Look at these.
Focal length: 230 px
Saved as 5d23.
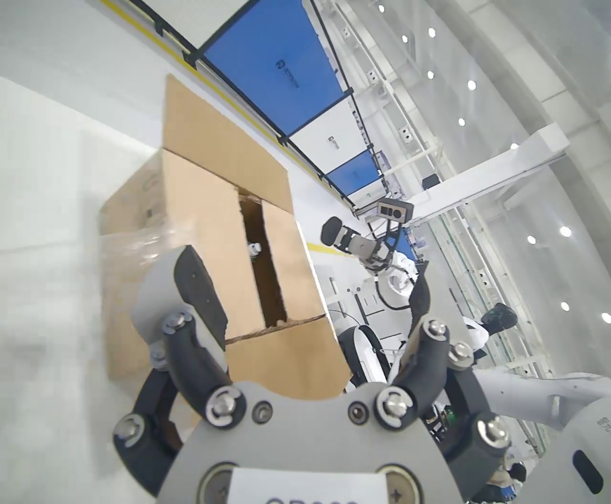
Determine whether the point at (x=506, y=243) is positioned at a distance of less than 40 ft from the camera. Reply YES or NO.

YES.

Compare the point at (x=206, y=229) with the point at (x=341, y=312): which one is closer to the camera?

The point at (x=206, y=229).

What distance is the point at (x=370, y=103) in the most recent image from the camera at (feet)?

24.6 ft.

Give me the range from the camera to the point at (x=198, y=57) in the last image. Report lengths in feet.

6.2 ft.

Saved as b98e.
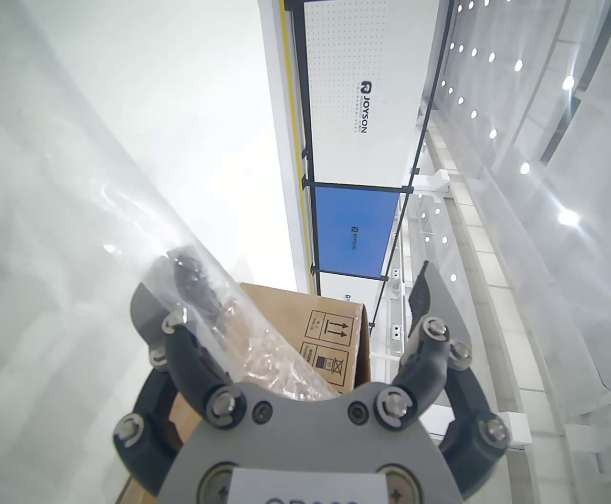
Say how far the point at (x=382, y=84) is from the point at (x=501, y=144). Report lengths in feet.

33.5 ft.

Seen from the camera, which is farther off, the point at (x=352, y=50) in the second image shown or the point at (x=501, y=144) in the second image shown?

The point at (x=501, y=144) in the second image shown.

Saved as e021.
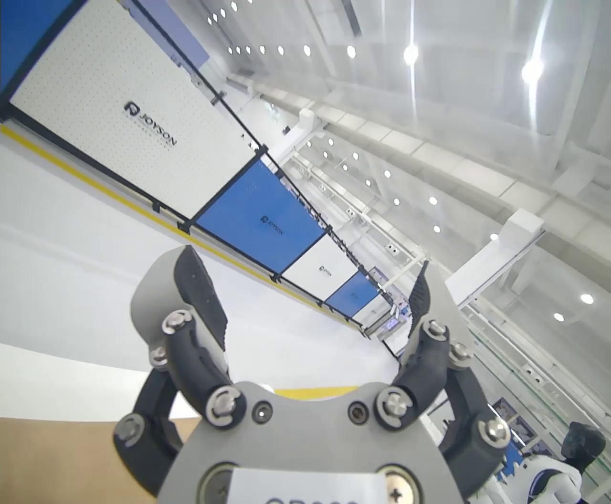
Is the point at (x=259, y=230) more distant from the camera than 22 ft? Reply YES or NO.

NO.

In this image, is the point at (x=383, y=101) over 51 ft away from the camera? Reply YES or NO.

NO.

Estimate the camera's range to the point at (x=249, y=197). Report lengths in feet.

8.0 ft.

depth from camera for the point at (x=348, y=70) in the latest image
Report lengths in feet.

29.0 ft.

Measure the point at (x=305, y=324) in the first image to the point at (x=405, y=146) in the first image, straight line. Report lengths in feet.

29.7 ft.

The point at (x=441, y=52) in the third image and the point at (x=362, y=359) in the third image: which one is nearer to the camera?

The point at (x=362, y=359) in the third image.

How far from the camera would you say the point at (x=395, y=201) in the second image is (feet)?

8.1 ft.

